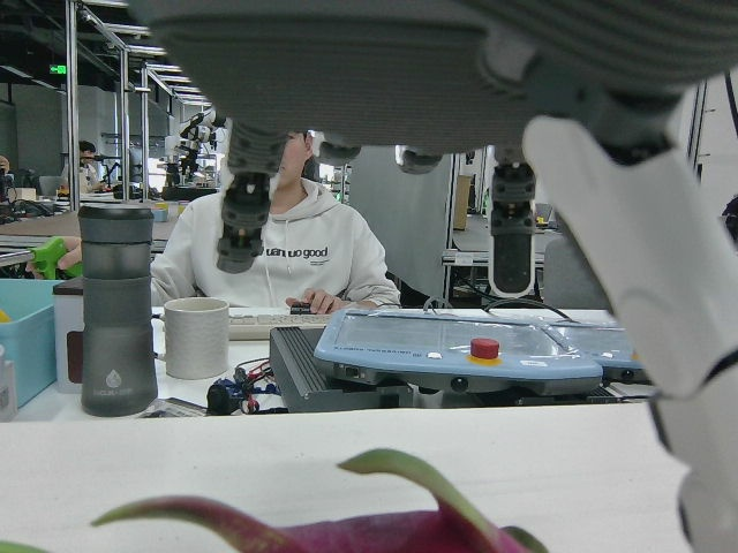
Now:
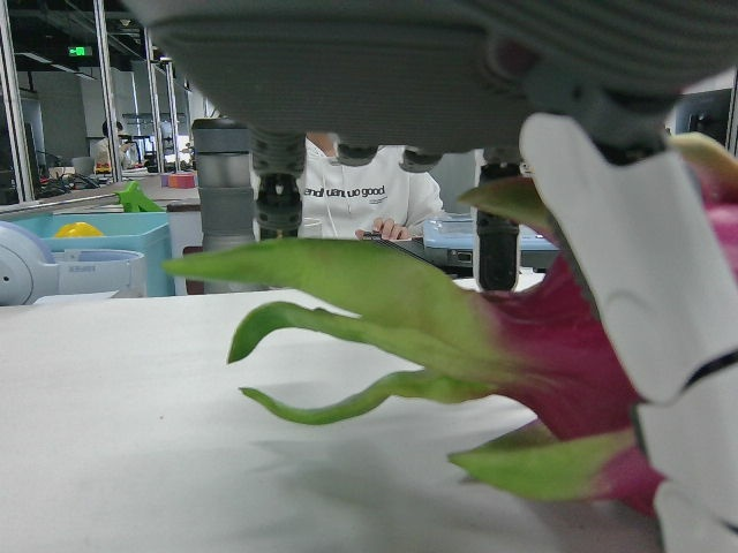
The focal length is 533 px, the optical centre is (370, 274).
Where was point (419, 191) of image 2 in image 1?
[363, 256]
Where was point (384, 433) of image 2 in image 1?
out of view
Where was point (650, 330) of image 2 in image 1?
on the gripper
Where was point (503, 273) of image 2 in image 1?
moved
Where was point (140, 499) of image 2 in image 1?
out of view
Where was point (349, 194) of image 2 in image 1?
[290, 254]
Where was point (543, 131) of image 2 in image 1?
on the gripper
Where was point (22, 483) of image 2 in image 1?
out of view
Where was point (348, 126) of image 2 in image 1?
on the gripper
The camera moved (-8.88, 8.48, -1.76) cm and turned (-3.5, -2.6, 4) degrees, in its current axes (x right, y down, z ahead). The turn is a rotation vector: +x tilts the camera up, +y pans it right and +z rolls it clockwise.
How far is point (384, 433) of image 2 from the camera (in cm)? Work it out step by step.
In image 1: out of view, so can't triangulate
Estimated depth ~ 22.4 cm
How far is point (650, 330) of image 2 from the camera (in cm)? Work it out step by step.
In image 1: it moves with the camera, so can't triangulate
Estimated depth ~ 7.5 cm
